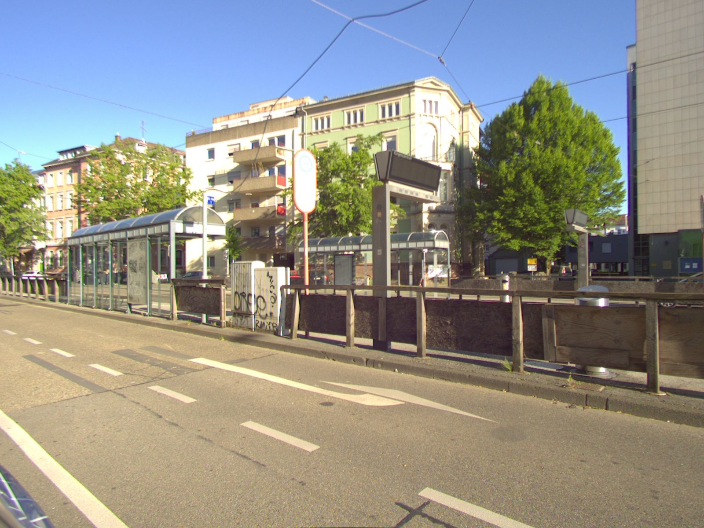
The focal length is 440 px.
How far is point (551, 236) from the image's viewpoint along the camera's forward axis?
32236mm

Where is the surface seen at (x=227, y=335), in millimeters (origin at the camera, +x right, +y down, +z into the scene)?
(-2568, 1421, 9052)

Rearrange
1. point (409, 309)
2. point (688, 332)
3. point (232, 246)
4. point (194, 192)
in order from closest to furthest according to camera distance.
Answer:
point (688, 332) < point (409, 309) < point (232, 246) < point (194, 192)

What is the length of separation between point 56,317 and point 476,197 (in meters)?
26.9

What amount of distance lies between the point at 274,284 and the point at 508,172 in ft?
82.2

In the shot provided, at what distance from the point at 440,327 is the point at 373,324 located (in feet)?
4.03

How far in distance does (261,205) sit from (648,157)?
3290cm

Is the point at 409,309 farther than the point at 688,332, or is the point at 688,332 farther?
the point at 409,309

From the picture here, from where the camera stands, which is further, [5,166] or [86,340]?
[5,166]

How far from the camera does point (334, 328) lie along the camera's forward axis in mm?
7711

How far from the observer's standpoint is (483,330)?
19.3 ft

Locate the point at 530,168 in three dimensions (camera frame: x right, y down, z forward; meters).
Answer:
(11.75, -6.13, 28.87)

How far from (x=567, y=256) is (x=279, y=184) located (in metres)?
48.6

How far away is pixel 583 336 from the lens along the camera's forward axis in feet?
16.6

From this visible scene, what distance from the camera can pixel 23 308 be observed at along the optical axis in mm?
17552

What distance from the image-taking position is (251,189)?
41.4 m

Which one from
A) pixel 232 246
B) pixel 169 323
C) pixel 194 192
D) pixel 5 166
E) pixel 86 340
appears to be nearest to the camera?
pixel 86 340

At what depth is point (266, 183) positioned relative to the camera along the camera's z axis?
4076 centimetres

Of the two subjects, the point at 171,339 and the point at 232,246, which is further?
the point at 232,246

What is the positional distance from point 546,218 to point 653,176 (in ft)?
37.3

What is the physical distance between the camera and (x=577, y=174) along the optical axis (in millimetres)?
29263

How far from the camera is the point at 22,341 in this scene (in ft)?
30.4

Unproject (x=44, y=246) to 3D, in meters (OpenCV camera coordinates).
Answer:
(-42.64, -2.43, 60.85)
